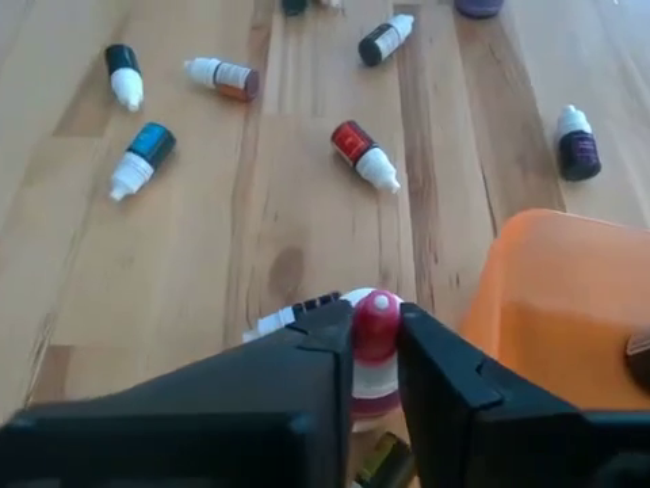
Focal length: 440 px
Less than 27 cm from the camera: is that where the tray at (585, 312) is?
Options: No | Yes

Yes

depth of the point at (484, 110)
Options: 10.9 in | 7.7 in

10.9 in

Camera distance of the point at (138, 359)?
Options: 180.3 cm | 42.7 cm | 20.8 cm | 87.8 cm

20.8 cm

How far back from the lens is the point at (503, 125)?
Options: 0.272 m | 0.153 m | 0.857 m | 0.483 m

0.272 m

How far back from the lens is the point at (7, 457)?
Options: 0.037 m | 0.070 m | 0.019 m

0.037 m

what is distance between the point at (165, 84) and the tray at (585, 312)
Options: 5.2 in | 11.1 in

11.1 in

